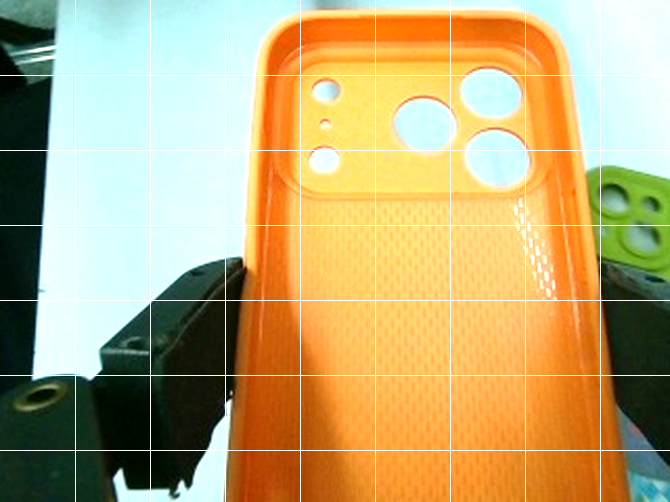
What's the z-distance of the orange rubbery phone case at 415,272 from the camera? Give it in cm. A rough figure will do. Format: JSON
{"result_cm": 9}
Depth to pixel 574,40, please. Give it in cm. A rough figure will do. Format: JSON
{"result_cm": 20}
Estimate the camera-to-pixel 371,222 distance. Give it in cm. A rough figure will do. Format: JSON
{"result_cm": 10}
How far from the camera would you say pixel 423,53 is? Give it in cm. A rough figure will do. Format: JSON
{"result_cm": 10}
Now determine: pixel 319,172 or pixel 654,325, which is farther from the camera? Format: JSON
{"result": "pixel 319,172"}
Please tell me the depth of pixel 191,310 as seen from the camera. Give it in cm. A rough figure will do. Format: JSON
{"result_cm": 7}
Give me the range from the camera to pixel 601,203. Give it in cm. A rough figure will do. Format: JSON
{"result_cm": 16}
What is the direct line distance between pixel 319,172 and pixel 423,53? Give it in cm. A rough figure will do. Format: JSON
{"result_cm": 4}
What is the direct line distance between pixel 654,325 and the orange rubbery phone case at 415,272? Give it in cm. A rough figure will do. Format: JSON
{"result_cm": 4}
